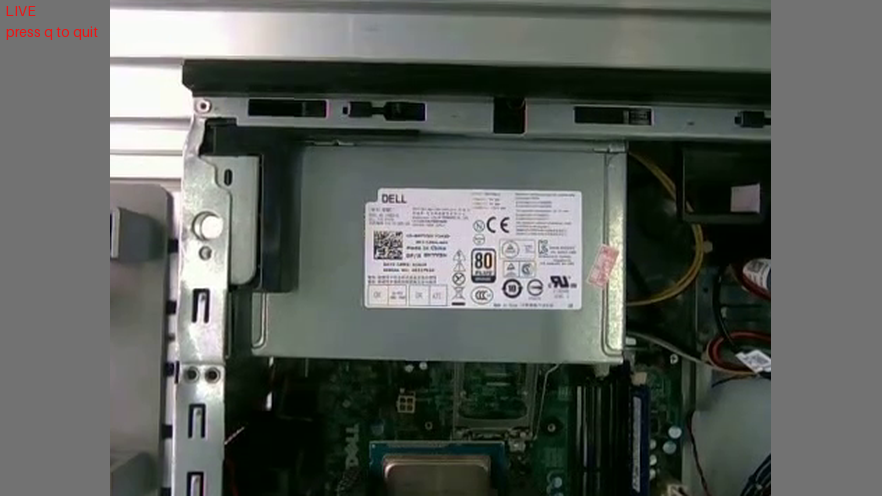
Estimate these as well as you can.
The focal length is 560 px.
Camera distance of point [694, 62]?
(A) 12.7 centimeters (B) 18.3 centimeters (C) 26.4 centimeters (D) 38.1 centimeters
(D)
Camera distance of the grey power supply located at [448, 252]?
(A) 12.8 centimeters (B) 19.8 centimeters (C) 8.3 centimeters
(B)
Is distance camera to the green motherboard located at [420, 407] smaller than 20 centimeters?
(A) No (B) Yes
(A)
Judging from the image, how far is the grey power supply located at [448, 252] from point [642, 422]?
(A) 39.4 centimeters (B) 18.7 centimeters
(B)
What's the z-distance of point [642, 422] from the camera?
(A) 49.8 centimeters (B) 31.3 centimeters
(B)
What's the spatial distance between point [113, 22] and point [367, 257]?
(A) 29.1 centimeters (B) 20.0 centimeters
(A)
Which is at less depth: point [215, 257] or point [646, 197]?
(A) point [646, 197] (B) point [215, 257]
(B)
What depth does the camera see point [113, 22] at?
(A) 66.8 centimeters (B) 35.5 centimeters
(B)
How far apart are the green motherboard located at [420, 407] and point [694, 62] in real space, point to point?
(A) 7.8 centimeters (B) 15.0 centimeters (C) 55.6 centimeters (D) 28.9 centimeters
(D)
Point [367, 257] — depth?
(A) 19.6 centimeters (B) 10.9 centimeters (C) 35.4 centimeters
(A)
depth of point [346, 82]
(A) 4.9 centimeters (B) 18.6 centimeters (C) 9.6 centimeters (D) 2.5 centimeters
(B)
